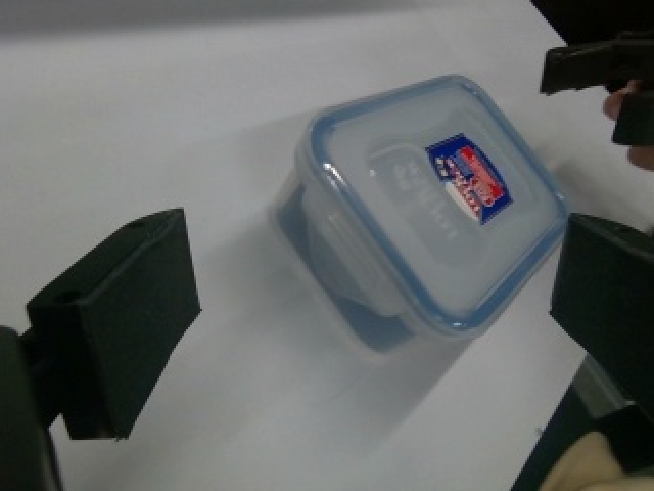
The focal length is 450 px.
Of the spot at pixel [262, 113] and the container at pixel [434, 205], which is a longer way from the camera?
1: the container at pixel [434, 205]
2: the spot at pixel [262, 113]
2: the spot at pixel [262, 113]
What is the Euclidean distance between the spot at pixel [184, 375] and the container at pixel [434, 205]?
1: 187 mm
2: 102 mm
2: 102 mm
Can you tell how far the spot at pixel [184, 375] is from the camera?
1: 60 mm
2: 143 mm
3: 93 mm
2: 143 mm
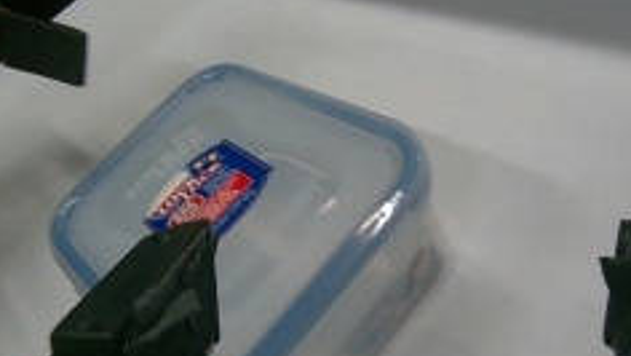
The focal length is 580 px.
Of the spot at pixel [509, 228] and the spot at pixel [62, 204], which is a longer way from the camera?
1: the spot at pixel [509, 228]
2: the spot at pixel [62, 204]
2: the spot at pixel [62, 204]
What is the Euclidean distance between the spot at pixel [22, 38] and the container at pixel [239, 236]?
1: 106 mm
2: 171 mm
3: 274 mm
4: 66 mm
2: 171 mm
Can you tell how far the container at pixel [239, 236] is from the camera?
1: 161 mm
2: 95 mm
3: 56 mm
1: 161 mm
